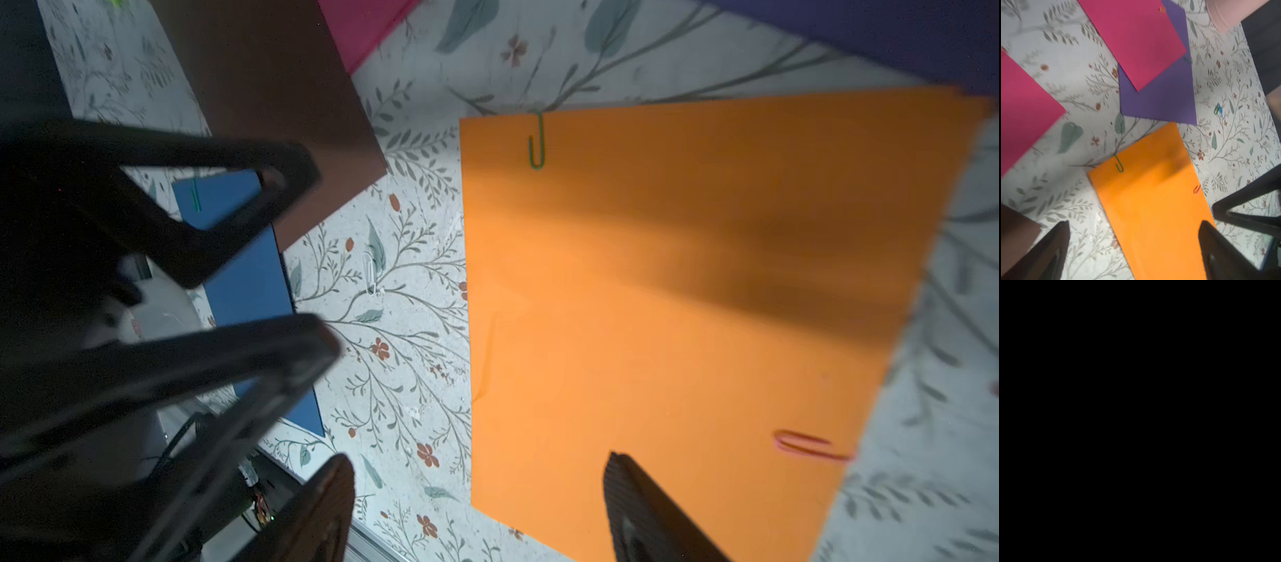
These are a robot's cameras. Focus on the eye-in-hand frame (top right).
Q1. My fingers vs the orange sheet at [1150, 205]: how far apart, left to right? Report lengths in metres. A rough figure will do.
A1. Measured left/right from the fingertips, the orange sheet at [1150, 205] sits 0.02 metres right.

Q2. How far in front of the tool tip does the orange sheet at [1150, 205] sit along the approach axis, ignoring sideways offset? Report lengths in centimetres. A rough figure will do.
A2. Only counting the approach direction, the orange sheet at [1150, 205] is forward of the fingertip plane by 8 centimetres.

